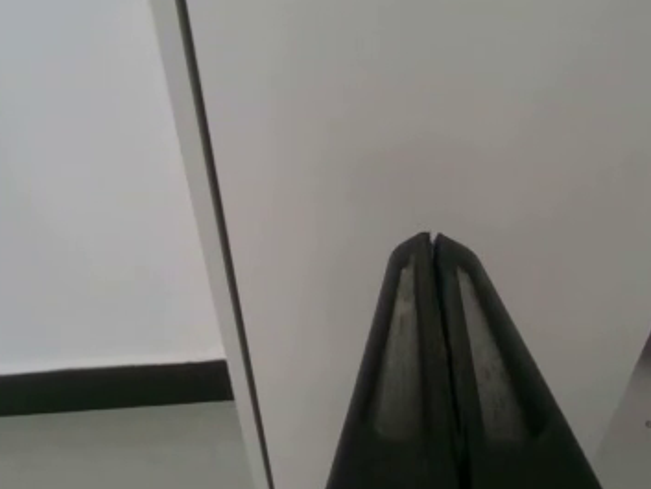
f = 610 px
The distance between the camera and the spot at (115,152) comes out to 0.616 m.
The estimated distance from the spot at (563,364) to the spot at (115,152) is 0.461 m.
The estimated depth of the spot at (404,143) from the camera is 0.305 m.
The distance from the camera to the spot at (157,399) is 0.819 m.
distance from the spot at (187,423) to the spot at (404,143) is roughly 0.620 m
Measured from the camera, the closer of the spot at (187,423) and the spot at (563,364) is the spot at (563,364).
